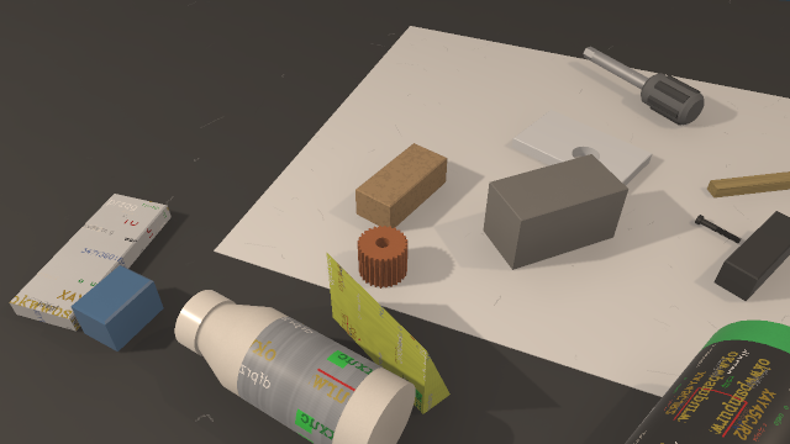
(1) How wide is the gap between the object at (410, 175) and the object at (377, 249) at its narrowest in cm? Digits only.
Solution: 1.7
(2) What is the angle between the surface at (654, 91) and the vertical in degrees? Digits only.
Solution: 22
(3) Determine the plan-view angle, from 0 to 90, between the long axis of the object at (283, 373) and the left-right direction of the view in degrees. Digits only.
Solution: 33
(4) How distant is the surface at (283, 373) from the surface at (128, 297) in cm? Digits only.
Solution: 10.4
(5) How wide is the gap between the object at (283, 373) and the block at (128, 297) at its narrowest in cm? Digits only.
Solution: 3.4
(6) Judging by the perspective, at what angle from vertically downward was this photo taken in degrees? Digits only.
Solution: 47
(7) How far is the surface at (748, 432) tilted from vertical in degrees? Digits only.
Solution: 89
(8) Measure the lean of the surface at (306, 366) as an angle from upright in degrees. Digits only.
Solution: 78
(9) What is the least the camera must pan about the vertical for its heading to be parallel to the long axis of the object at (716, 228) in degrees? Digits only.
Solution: 43
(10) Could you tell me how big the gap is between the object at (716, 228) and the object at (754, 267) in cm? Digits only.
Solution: 0.6
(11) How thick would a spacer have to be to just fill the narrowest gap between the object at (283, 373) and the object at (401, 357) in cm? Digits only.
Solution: 0.4
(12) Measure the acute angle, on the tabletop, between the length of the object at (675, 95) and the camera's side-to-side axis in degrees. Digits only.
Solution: 56
